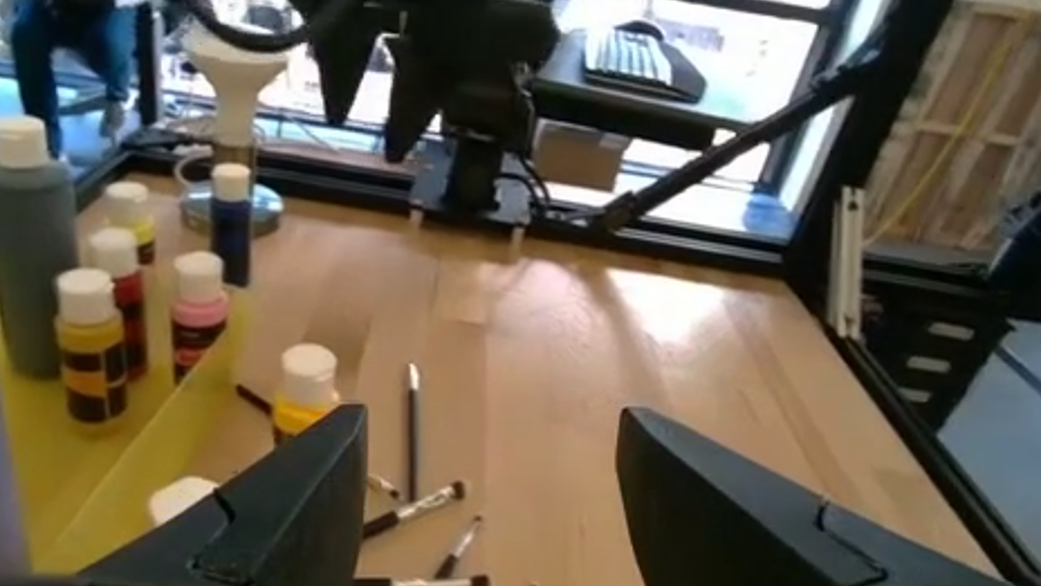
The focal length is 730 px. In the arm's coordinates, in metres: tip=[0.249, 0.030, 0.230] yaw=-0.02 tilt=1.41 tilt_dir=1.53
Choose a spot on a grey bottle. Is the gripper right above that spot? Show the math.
Grey bottle: at (30, 236)
Going straight down, the gripper lands: below the image
Error right in the image ≈ -0.221 m
Error up in the image ≈ 0.298 m
Image right, in the arm's axes = (cos(yaw), sin(yaw)) = (cos(-0.02), sin(-0.02)) = (1.000, -0.020)
Image up, in the arm's axes = (-sin(yaw), cos(yaw)) = (0.020, 1.000)
Move = error right × image right + error up × image up = -0.221 × (1.000, -0.020) + 0.298 × (0.020, 1.000) = (-0.215, 0.302) m
Target = tip + move = (0.249, 0.030) + (-0.215, 0.302) = (0.034, 0.332) m
Length of the move = √((-0.215)² + 0.302²) = 0.371 m
Lined up (within 0.02 m)? 0.371 ≥ 0.02, so no
